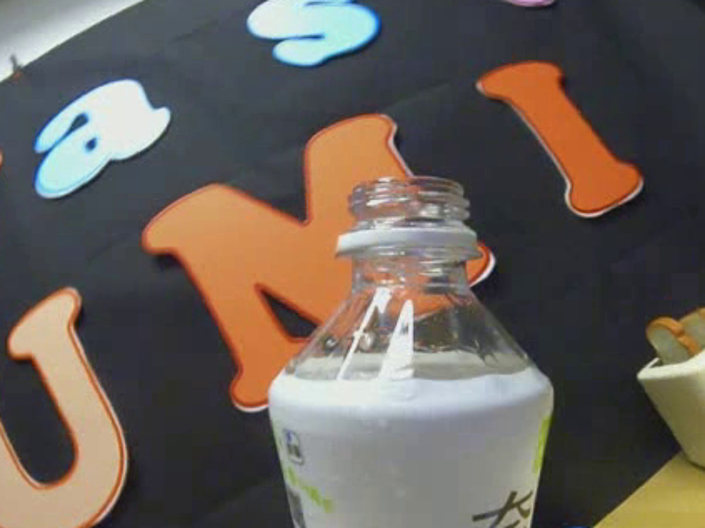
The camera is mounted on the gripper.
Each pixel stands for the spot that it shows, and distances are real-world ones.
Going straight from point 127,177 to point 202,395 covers 0.40 meters.
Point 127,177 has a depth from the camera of 0.74 meters.
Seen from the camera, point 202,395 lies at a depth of 0.57 meters.
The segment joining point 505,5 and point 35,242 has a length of 0.93 meters.
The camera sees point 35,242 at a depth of 0.70 meters.
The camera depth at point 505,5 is 0.90 meters.
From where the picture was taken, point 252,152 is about 0.74 meters away.
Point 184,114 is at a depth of 0.81 meters.
